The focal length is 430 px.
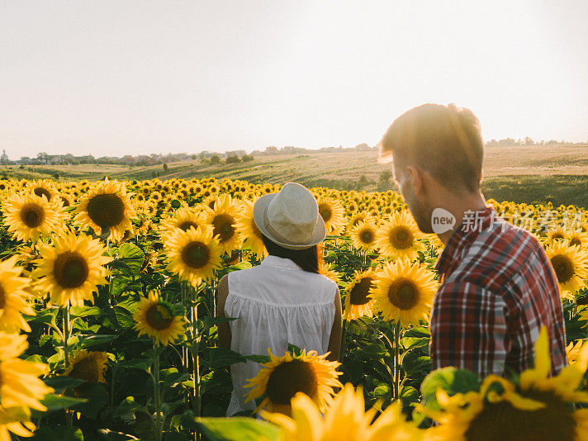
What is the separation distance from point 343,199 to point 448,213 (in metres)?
10.9

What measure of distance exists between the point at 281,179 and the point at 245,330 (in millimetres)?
43870

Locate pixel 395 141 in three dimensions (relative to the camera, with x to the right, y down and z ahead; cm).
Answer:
(55, -43, 234)

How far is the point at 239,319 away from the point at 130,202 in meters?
1.81

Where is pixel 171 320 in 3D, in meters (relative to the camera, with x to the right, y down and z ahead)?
(-0.85, 0.69, 2.94)

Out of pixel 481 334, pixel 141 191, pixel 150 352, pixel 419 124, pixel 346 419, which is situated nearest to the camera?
pixel 346 419

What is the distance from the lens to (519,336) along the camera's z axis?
1.65 metres

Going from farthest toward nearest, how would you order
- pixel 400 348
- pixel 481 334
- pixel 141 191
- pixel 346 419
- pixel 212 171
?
1. pixel 212 171
2. pixel 141 191
3. pixel 400 348
4. pixel 481 334
5. pixel 346 419

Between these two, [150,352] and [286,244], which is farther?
[286,244]

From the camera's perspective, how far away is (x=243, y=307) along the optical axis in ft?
10.0

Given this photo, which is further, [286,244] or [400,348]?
[400,348]

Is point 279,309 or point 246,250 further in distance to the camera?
point 246,250

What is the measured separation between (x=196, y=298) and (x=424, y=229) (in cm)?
202

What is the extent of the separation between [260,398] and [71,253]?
152cm

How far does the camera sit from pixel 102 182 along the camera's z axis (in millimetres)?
4184

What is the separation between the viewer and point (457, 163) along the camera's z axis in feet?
6.97

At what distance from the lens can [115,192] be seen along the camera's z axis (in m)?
3.99

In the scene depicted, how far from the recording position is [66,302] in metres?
2.74

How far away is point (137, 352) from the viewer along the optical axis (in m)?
4.44

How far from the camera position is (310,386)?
2.14 meters

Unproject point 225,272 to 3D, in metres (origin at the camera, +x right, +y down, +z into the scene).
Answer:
(-0.72, 0.54, 4.51)

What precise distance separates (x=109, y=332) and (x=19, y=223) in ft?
4.65

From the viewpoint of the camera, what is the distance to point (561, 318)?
77.8 inches
